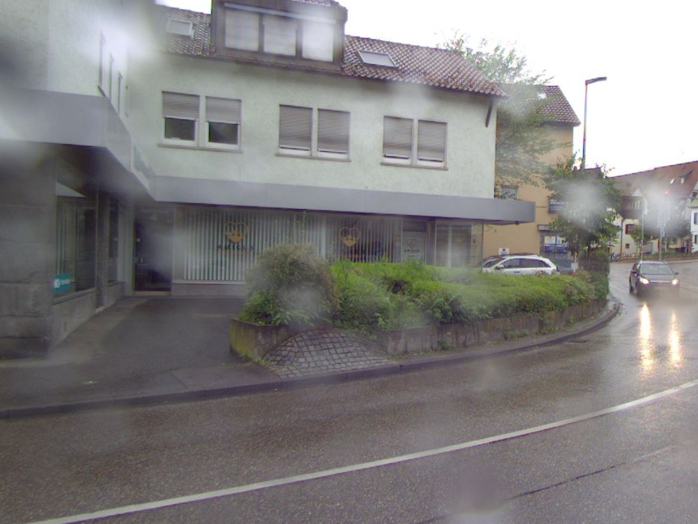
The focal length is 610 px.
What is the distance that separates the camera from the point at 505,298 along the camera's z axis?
40.7ft

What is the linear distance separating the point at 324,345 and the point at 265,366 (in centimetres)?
100

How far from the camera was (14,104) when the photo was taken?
877cm

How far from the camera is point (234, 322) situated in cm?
1006

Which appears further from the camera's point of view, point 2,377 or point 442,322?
point 442,322

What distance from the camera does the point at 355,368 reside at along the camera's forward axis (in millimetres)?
9111

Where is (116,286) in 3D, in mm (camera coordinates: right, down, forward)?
(-6217, 645, 17710)

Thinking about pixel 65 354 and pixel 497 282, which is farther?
pixel 497 282

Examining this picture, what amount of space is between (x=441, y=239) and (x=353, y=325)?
1423cm

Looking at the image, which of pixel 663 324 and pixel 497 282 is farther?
pixel 663 324

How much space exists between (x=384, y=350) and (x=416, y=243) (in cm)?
1121

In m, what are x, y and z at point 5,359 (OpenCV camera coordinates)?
(-4.60, 1.27, 9.09)

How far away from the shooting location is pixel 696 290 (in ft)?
84.5

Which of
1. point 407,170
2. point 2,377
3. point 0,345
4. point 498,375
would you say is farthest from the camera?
point 407,170

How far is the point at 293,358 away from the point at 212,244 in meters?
10.4

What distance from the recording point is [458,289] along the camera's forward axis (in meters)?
11.7

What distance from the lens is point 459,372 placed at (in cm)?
1123

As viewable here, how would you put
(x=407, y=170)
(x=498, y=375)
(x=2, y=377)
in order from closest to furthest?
(x=2, y=377)
(x=498, y=375)
(x=407, y=170)

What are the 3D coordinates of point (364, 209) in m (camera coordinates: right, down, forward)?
(0.55, -1.60, 19.67)

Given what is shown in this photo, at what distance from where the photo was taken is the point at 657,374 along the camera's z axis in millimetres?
8058

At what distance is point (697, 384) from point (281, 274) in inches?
239

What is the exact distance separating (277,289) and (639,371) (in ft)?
18.0

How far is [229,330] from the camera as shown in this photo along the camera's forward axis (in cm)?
1018
